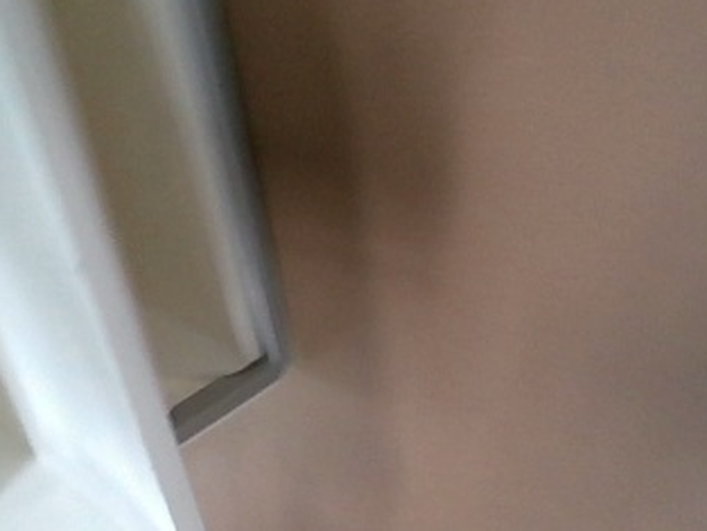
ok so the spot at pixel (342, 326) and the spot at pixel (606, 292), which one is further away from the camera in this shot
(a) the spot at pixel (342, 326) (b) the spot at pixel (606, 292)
(a) the spot at pixel (342, 326)
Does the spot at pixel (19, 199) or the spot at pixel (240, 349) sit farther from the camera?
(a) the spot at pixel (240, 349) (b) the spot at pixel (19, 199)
(a) the spot at pixel (240, 349)
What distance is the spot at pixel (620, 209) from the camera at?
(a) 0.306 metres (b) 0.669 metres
(a) 0.306 metres
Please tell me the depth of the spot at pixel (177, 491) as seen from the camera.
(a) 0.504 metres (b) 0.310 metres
(b) 0.310 metres
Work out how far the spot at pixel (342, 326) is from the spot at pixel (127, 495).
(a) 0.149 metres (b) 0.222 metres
(a) 0.149 metres
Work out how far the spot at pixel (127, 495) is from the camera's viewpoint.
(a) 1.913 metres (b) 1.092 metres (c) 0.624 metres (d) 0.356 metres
(d) 0.356 metres
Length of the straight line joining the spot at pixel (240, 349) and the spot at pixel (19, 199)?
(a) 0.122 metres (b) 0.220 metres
(b) 0.220 metres
